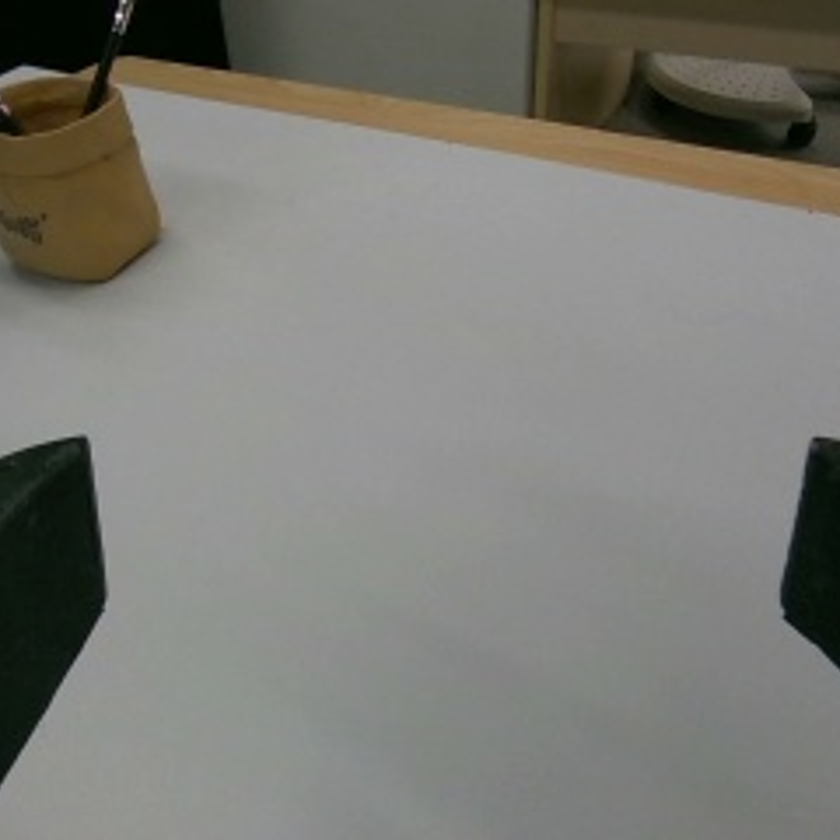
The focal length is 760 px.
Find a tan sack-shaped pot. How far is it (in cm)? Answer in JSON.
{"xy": [61, 180], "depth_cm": 34.2}
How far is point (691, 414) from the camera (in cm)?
27.8
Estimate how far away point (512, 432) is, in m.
0.28
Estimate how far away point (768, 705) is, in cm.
19.8
